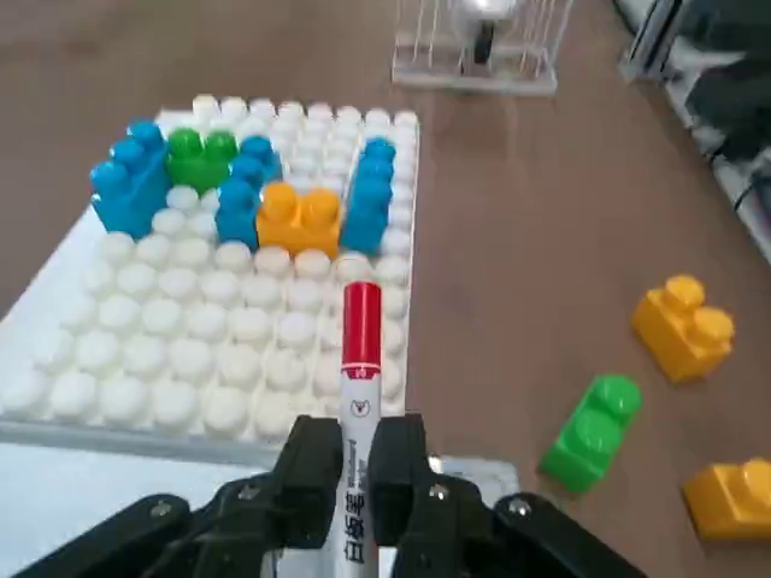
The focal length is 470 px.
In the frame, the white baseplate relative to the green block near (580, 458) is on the left.
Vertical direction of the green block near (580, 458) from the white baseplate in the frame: down
